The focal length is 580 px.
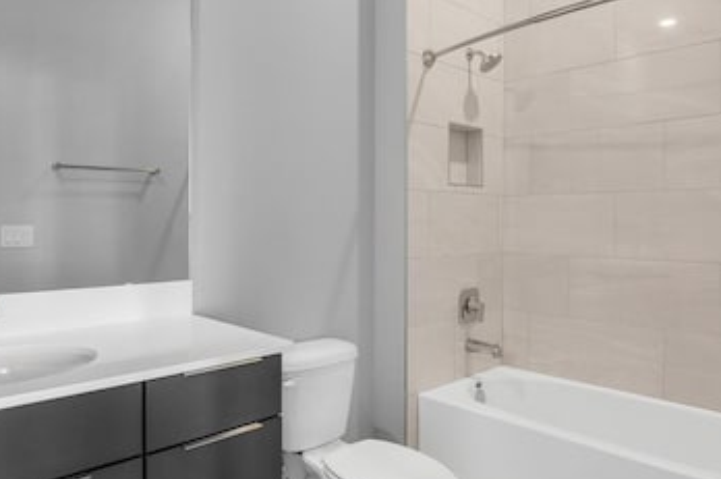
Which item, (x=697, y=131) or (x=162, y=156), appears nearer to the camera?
(x=162, y=156)

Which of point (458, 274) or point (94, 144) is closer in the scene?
point (94, 144)

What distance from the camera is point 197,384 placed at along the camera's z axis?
1.33m

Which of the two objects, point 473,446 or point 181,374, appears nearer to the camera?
point 181,374

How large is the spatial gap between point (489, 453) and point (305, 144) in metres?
1.40

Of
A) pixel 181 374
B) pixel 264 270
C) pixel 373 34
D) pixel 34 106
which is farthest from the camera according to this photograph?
pixel 373 34

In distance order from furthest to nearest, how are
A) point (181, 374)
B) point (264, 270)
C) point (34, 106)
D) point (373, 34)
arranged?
point (373, 34) > point (264, 270) > point (34, 106) > point (181, 374)

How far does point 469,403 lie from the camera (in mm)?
2463

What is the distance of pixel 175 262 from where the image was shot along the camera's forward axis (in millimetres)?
1839

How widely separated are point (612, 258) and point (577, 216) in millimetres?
240

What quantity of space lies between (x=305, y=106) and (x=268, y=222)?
49cm

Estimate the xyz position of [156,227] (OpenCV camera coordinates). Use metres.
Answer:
(-0.66, -0.04, 1.80)

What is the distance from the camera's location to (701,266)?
245 cm

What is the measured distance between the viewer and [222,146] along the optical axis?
1.96m

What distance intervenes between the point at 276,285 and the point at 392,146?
2.67ft

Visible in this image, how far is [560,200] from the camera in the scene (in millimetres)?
2832

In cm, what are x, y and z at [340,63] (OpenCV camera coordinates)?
(-9, -74, 241)

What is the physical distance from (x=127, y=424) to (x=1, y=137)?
34.6 inches

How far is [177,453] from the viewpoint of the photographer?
1302 millimetres

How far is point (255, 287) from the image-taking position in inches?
82.3

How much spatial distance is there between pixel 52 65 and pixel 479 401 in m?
2.23

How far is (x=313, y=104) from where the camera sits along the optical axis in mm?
2291

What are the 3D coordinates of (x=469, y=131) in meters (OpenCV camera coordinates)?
(0.51, -0.53, 2.86)
